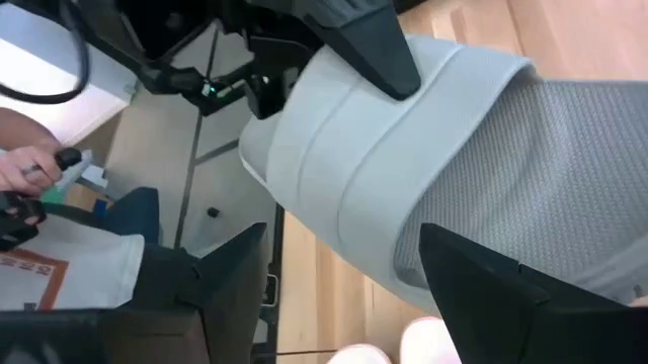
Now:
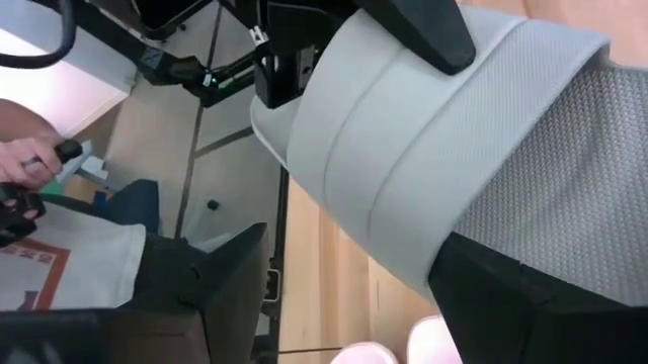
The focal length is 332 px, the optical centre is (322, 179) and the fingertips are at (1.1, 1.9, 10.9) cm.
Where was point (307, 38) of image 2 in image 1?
[285, 65]
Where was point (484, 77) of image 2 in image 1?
[427, 102]
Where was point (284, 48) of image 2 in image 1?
[269, 67]
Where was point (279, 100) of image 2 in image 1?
[268, 112]
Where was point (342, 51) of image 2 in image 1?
[313, 80]
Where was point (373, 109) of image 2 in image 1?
[337, 129]
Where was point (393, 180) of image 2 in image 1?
[351, 192]
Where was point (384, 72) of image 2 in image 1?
[346, 98]
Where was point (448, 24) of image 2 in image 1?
[396, 60]
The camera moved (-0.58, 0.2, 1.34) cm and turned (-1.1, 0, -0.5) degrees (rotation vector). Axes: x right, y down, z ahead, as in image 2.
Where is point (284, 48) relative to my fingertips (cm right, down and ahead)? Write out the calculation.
Same point in image 1: (269, 67)
Lens distortion: small, but the parallax is too slight for a reliable depth
Estimated depth ≈ 14.7 cm
Right of the camera = (x − centre x) × depth / focal length = (284 − 322) × 14.7 / 332 = -1.7 cm
Down from the camera = (y − centre y) × depth / focal length = (48 − 179) × 14.7 / 332 = -5.8 cm
From the fingertips = (right, down, depth) − fingertips = (-1.7, -5.8, 14.7) − (1.1, 1.9, 10.9) = (-2.8, -7.7, 3.8) cm
Between the fingers? no
